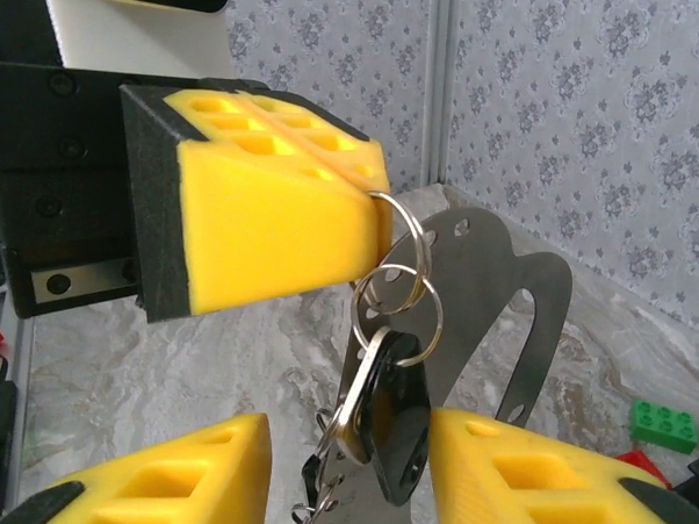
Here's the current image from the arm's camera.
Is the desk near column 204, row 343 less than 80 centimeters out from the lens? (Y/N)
Y
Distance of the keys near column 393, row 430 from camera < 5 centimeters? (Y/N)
N
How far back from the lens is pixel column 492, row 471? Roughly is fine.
7 centimeters
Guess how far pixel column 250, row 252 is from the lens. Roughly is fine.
8 centimeters
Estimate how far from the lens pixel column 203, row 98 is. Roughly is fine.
11 centimeters
